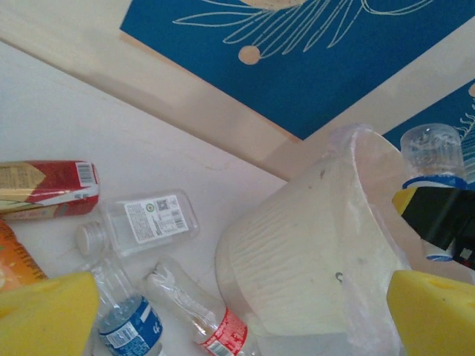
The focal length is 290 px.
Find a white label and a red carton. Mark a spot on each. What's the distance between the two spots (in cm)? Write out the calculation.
White label: pixel (145, 220), depth ≈ 40.7 cm
Red carton: pixel (47, 189), depth ≈ 33.3 cm
Offset in the image plane ≈ 10.1 cm
Depth offset = 40.7 - 33.3 = 7.4 cm
Straight-line distance = sqrt(offset in the image plane^2 + depth offset^2) = sqrt(10.1^2 + 7.4^2) = 12.5 cm
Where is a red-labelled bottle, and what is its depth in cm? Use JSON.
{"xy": [211, 327], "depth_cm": 39.0}
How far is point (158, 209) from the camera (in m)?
0.428
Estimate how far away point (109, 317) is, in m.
0.321
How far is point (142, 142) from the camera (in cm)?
53.4
